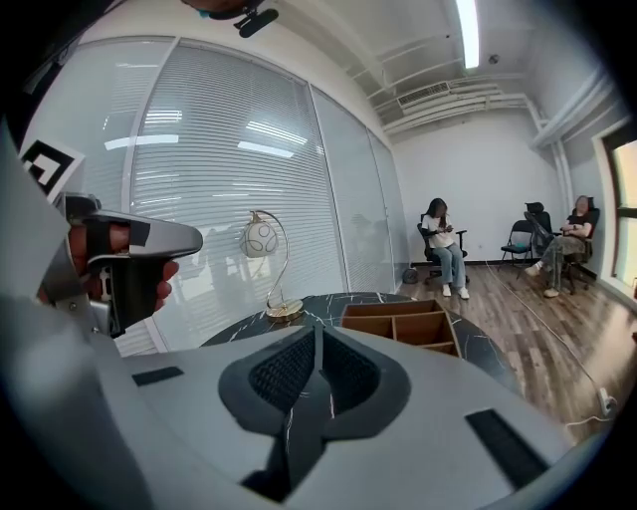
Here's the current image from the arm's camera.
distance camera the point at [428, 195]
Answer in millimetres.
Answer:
2328 mm.
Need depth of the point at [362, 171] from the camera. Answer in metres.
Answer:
1.421 m.
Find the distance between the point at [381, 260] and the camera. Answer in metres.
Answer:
1.595 m.
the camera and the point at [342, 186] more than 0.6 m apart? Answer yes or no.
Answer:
Yes.
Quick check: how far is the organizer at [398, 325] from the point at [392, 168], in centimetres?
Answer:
297.5 cm.
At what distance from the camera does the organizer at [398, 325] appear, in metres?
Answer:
0.232 m.
